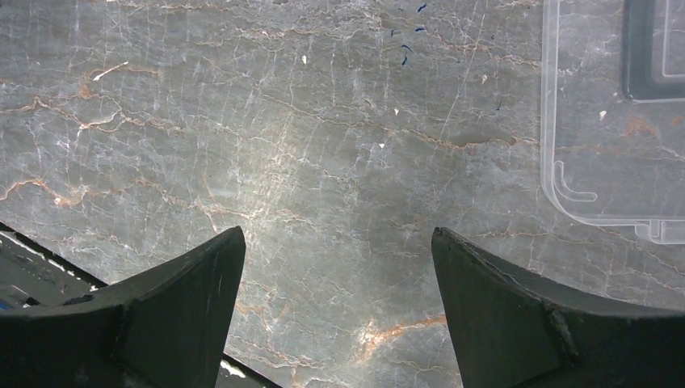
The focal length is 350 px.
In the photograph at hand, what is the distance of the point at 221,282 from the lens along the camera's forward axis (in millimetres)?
120

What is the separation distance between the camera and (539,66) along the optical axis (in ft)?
0.698

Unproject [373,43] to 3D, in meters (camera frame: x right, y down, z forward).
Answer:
(0.022, -0.100, 0.230)

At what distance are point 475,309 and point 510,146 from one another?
0.150 meters

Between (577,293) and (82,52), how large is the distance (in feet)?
1.139

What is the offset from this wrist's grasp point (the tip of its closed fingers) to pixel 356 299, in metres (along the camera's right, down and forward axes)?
(0.013, 0.056, 0.095)

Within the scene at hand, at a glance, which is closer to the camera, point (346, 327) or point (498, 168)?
point (498, 168)

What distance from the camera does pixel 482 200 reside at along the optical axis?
224 millimetres

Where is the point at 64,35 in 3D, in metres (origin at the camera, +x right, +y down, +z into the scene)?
(-0.218, -0.126, 0.273)

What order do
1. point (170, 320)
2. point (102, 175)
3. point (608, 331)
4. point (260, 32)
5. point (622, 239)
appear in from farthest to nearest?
point (102, 175) > point (260, 32) > point (622, 239) > point (170, 320) > point (608, 331)

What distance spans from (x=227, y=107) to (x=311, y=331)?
6.83 inches

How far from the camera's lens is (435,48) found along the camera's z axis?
0.223 metres

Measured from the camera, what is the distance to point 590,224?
0.214 m

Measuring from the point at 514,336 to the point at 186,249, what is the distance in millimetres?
245

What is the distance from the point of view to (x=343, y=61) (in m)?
0.234

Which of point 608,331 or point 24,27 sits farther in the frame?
point 24,27

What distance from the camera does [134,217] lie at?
0.894 ft

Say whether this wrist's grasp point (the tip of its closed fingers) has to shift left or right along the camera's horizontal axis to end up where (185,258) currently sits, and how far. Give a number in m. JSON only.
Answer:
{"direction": "left", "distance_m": 0.045}

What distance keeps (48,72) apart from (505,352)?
1.191 feet

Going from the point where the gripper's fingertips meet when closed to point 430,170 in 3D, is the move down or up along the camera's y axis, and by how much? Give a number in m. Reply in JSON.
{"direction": "up", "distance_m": 0.033}

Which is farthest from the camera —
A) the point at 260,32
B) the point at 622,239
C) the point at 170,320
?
the point at 260,32

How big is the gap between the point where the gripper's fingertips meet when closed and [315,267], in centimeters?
10.6

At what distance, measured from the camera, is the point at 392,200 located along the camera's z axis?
0.770 feet

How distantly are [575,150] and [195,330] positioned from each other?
0.745ft

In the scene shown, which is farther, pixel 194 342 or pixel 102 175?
pixel 102 175

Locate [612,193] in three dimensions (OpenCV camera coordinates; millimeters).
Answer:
(165, -1, 210)

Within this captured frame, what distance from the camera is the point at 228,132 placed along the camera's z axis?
25.3 cm
